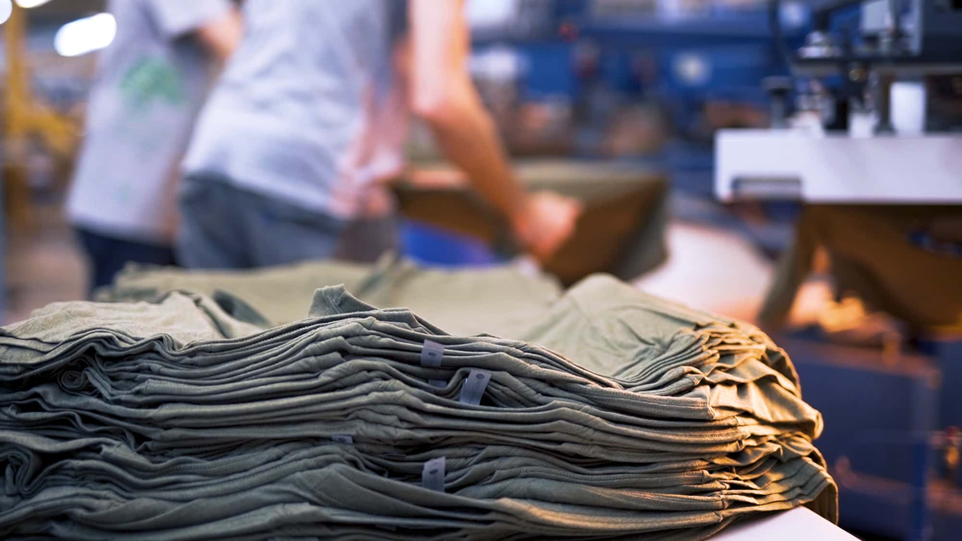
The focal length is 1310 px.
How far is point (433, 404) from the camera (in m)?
1.342
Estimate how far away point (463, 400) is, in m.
1.361
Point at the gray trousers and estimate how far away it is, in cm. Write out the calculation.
Position in the image: (268, 230)
Edges: (182, 220), (395, 244)
Size in pixels = √((395 - 182)² + (244 - 220)²) = 214 px
True size ≈ 36.0 cm
Depth = focal length · true size / size in pixels = 1310 · 36.0 / 214 = 220.4 cm
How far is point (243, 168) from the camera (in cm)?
213.3
